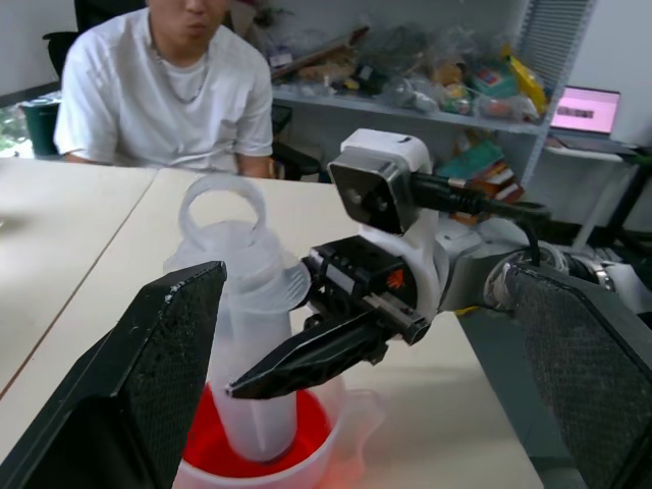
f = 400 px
Measured from the camera, point (429, 466) is 27.5 cm away.
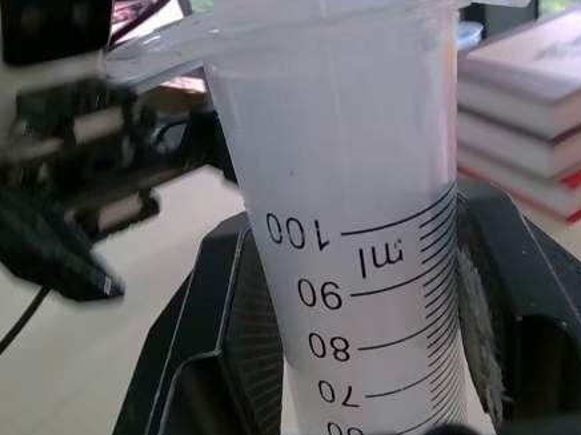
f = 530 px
Measured from the camera, the graduated barrel near (355, 229) is 7.1 cm away.
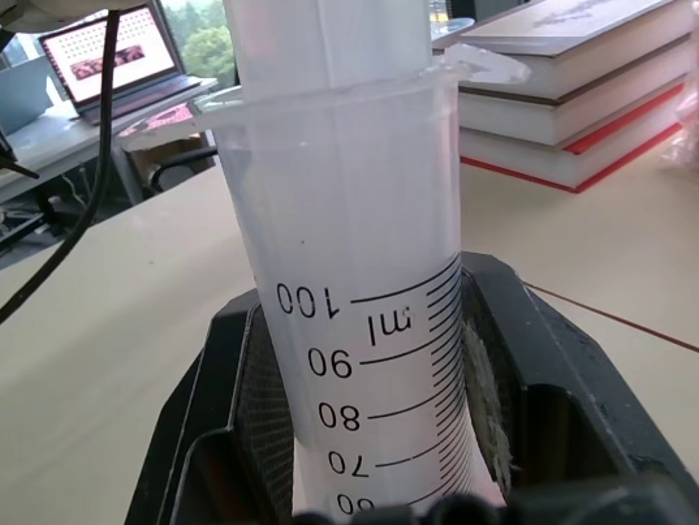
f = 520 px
Measured from the camera, the syringe barrel near (359, 343) is 7.3 cm away.
